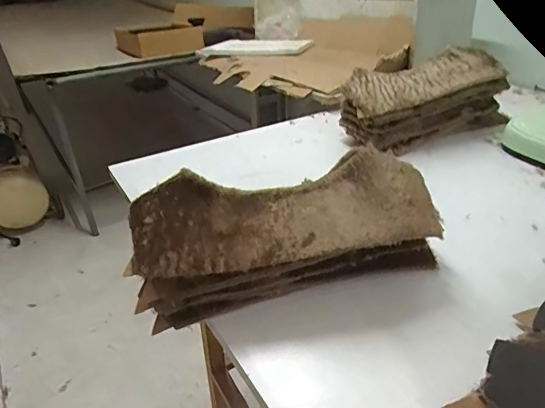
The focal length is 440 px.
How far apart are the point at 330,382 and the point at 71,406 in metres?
1.04

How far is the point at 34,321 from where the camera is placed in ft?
4.70

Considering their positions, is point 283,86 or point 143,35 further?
point 143,35

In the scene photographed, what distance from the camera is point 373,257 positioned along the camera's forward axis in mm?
523

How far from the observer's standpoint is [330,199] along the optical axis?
52.4cm

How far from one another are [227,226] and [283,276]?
3.31 inches

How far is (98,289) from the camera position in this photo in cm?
150.5

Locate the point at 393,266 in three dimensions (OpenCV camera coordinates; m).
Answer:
(0.147, 0.076, 0.533)

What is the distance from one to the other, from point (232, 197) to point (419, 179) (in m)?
0.23

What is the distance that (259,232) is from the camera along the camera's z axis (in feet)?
1.59

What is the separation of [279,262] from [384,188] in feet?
0.52

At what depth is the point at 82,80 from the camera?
60.65 inches

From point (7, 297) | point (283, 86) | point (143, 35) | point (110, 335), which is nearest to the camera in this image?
point (283, 86)

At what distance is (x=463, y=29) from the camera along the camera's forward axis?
1.13 meters

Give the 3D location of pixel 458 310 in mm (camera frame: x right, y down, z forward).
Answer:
(206, 118, 487)

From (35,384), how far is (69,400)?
4.88 inches

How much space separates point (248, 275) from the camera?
463 mm

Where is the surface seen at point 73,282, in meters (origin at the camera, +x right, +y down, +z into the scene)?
(-0.713, 0.281, 1.570)

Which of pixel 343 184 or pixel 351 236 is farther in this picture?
pixel 343 184

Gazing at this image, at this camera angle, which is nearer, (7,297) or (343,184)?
(343,184)

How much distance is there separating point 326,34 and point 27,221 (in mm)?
1429

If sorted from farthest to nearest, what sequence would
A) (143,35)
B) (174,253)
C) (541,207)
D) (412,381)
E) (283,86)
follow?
(143,35) > (283,86) > (541,207) > (174,253) > (412,381)

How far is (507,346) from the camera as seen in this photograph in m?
0.37
